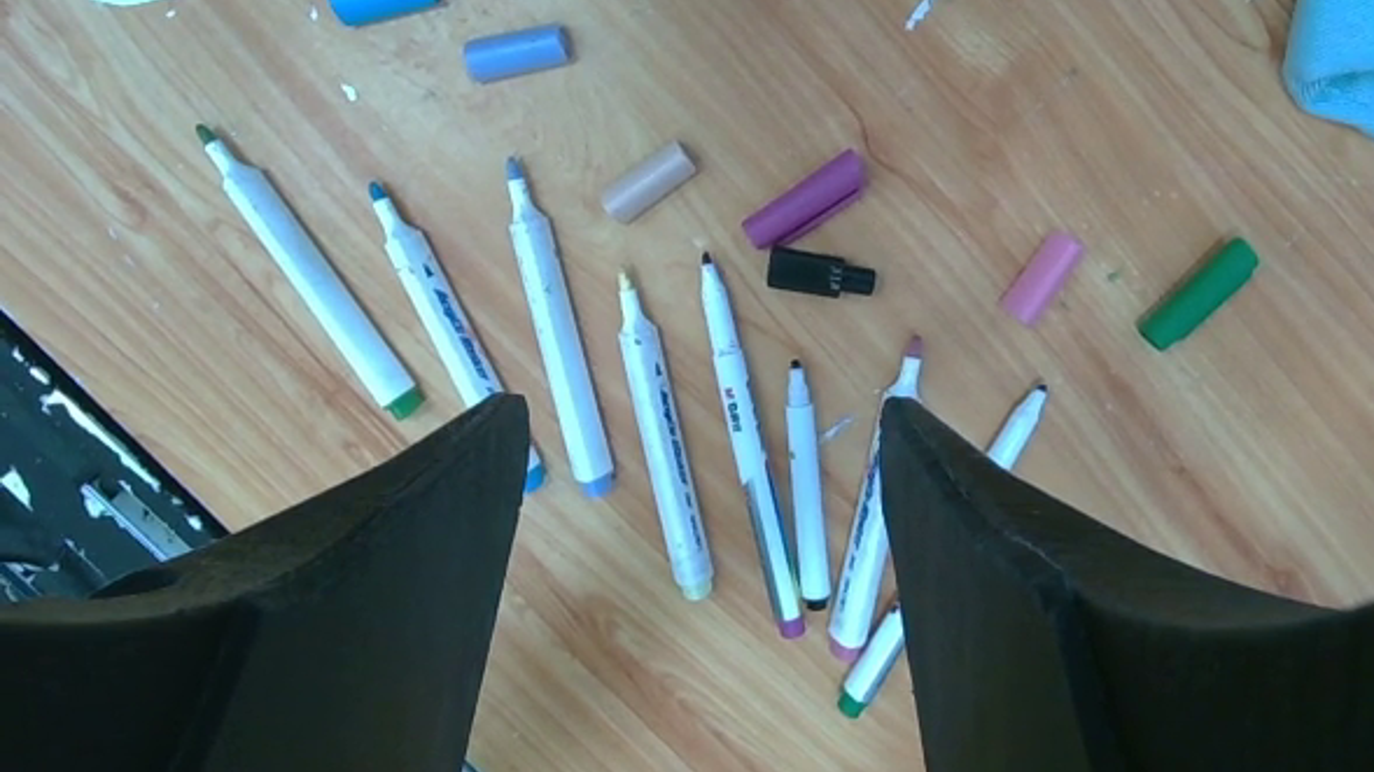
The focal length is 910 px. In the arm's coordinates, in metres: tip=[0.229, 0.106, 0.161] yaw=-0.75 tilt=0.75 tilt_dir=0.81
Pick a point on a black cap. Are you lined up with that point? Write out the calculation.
Black cap: at (805, 274)
Going straight down, the gripper lands at: (715, 311)
Offset right in the image: about 0.028 m
Offset up in the image: about 0.012 m
Image right, in the arm's axes = (cos(yaw), sin(yaw)) = (cos(-0.75), sin(-0.75)) = (0.732, -0.682)
Image up, in the arm's axes = (-sin(yaw), cos(yaw)) = (0.682, 0.732)
Move = offset right * image right + offset up * image up = 0.028 * (0.732, -0.682) + 0.012 * (0.682, 0.732) = (0.029, -0.010) m
Target = tip + move = (0.229, 0.106) + (0.029, -0.010) = (0.258, 0.096) m
Distance to move = sqrt(0.029^2 + (-0.010)^2) = 0.031 m
Lined up (within 0.02 m)? 0.031 >= 0.02, so no
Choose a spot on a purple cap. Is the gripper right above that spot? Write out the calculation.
Purple cap: at (836, 183)
Going straight down, the gripper lands at: (715, 311)
Offset right in the image: about 0.038 m
Offset up in the image: about 0.040 m
Image right, in the arm's axes = (cos(yaw), sin(yaw)) = (cos(-0.75), sin(-0.75)) = (0.732, -0.682)
Image up, in the arm's axes = (-sin(yaw), cos(yaw)) = (0.682, 0.732)
Move = offset right * image right + offset up * image up = 0.038 * (0.732, -0.682) + 0.040 * (0.682, 0.732) = (0.055, 0.003) m
Target = tip + move = (0.229, 0.106) + (0.055, 0.003) = (0.284, 0.109) m
Distance to move = sqrt(0.055^2 + 0.003^2) = 0.055 m
Lined up (within 0.02 m)? 0.055 >= 0.02, so no
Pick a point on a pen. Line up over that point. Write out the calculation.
Pen: at (754, 474)
Going straight down, the gripper lands at: (715, 311)
Offset right in the image: about 0.013 m
Offset up in the image: about -0.054 m
Image right, in the arm's axes = (cos(yaw), sin(yaw)) = (cos(-0.75), sin(-0.75)) = (0.732, -0.682)
Image up, in the arm's axes = (-sin(yaw), cos(yaw)) = (0.682, 0.732)
Move = offset right * image right + offset up * image up = 0.013 * (0.732, -0.682) + (-0.054) * (0.682, 0.732) = (-0.027, -0.048) m
Target = tip + move = (0.229, 0.106) + (-0.027, -0.048) = (0.202, 0.058) m
Distance to move = sqrt((-0.027)^2 + (-0.048)^2) = 0.055 m
Lined up before the move (within 0.02 m)? 0.055 >= 0.02, so no
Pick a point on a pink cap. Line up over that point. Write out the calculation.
Pink cap: at (1060, 253)
Going straight down, the gripper lands at: (715, 311)
Offset right in the image: about 0.109 m
Offset up in the image: about 0.019 m
Image right, in the arm's axes = (cos(yaw), sin(yaw)) = (cos(-0.75), sin(-0.75)) = (0.732, -0.682)
Image up, in the arm's axes = (-sin(yaw), cos(yaw)) = (0.682, 0.732)
Move = offset right * image right + offset up * image up = 0.109 * (0.732, -0.682) + 0.019 * (0.682, 0.732) = (0.093, -0.060) m
Target = tip + move = (0.229, 0.106) + (0.093, -0.060) = (0.322, 0.046) m
Distance to move = sqrt(0.093^2 + (-0.060)^2) = 0.111 m
Lined up before the move (within 0.02 m)? 0.111 >= 0.02, so no
